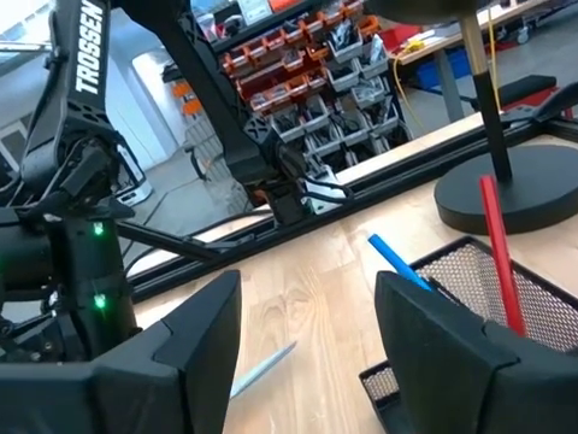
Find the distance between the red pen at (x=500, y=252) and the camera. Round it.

22 cm

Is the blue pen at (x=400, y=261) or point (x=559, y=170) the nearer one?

The blue pen at (x=400, y=261)

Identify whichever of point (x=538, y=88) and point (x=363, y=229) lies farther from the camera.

Point (x=538, y=88)

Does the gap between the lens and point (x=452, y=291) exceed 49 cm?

No

